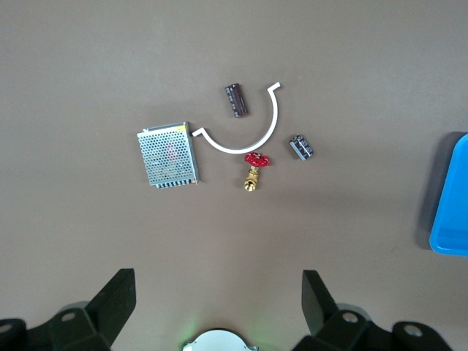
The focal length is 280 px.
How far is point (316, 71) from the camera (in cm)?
55.4
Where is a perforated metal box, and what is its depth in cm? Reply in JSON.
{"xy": [164, 144], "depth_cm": 56.5}
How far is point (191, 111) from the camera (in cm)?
58.4
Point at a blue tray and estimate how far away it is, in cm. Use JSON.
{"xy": [449, 234], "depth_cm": 62.5}
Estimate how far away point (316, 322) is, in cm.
12.2
